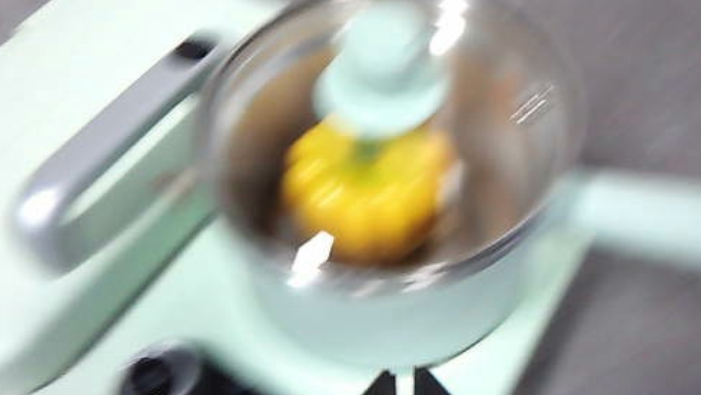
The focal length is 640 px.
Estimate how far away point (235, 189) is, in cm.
28.2
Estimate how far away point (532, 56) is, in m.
0.280
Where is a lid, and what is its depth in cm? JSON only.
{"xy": [392, 130], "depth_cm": 24.2}
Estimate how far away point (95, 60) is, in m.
0.376
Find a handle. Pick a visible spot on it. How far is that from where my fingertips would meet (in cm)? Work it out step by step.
Where the fingertips would meet: pixel (407, 391), depth: about 12.3 cm
Handle: pixel (65, 175), depth: about 28.1 cm
Forward = object depth - fingertip depth = 28.1 - 12.3 = 15.8 cm
Right of the fingertips: about -14.7 cm
Down from the fingertips: about -5.6 cm
Straight-line distance = sqrt(forward^2 + right^2 + down^2) = sqrt(15.8^2 + (-14.7)^2 + (-5.6)^2) = 22.3 cm
